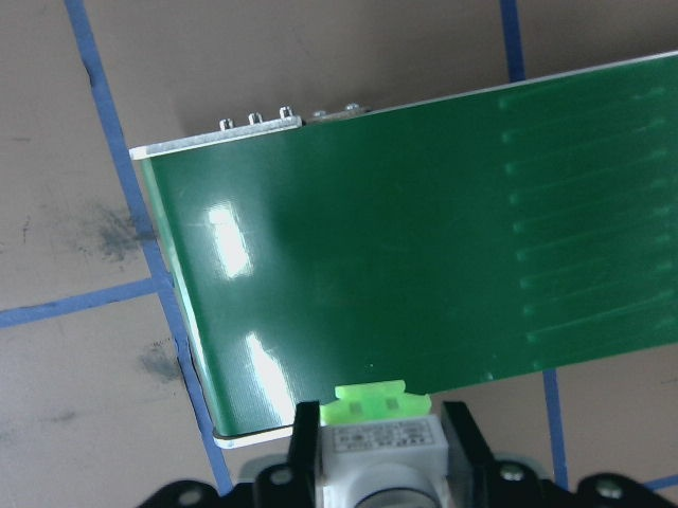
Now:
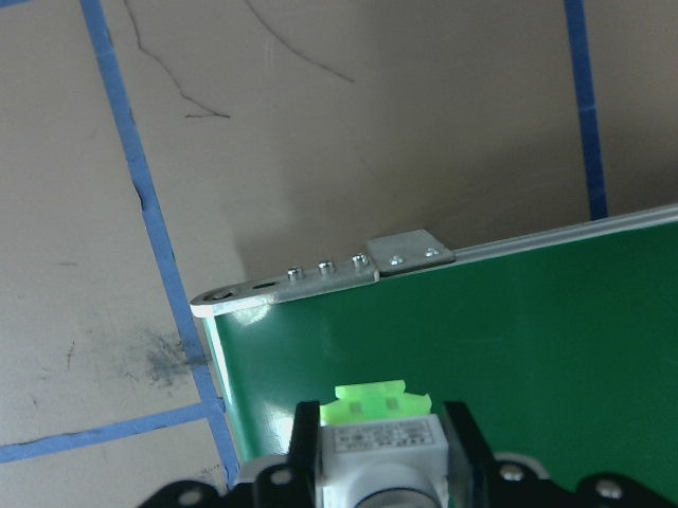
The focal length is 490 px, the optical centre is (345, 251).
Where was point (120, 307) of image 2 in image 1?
[72, 182]
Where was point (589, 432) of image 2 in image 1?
[496, 276]
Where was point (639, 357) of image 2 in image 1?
[540, 206]
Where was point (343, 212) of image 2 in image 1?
[282, 92]
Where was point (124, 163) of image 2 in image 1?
[73, 40]
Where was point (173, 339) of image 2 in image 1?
[123, 214]
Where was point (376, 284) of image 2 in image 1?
[300, 129]
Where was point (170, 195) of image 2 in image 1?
[117, 72]
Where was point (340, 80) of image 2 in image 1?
out of view
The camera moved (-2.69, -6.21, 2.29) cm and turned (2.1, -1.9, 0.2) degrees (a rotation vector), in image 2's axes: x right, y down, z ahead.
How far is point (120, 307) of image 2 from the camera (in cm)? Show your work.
Match in image 1: (72, 182)
Lens distortion: small
With the camera's turn undone = (72, 182) rotated by (-2.1, 1.9, -0.2) degrees = (94, 202)
Disparity in y = 202 - 307 = -105 px
Pixels from centre = 202 - 251 = -49 px
Depth = (focal length * move down - pixels from centre * move ahead) / disparity = (490 * (-6.21) - (-49) * 2.29) / (-105) = (-3042.9 - (-112.21)) / (-105) = -2930.69 / (-105) = 27.9 cm
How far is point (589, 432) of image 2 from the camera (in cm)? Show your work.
Match in image 1: (496, 276)
Lens distortion: small
With the camera's turn undone = (496, 276) rotated by (-2.1, 1.9, -0.2) degrees = (515, 294)
Disparity in y = 294 - 432 = -138 px
Pixels from centre = 294 - 251 = 43 px
Depth = (focal length * move down - pixels from centre * move ahead) / disparity = (490 * (-6.21) - 43 * 2.29) / (-138) = (-3042.9 - 98.47) / (-138) = -3141.37 / (-138) = 22.8 cm
